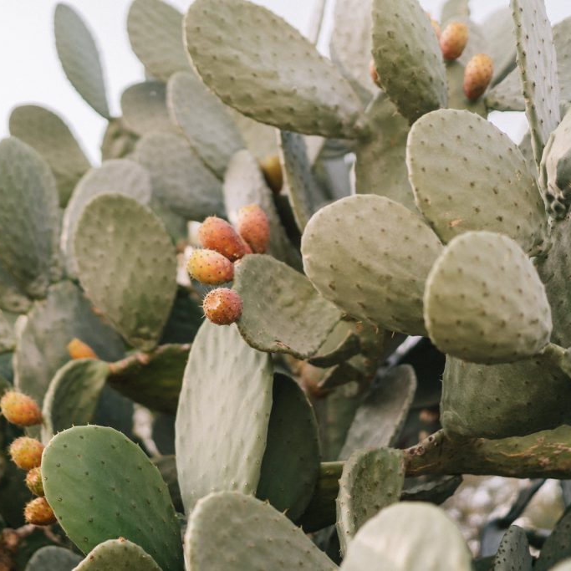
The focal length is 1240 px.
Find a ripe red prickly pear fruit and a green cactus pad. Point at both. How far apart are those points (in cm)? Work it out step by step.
Ripe red prickly pear fruit: pixel (221, 238), depth ≈ 176.4 cm
Green cactus pad: pixel (221, 415), depth ≈ 166.6 cm
Offset in the image plane ≈ 24.2 cm
Depth offset = 176.4 − 166.6 = 9.8 cm
Total distance = √(offset in the image plane² + depth offset²) = √(24.2² + 9.8²) = 26.1 cm
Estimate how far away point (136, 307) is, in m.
2.020
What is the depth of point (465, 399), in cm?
164.1
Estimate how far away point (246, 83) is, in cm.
184.3
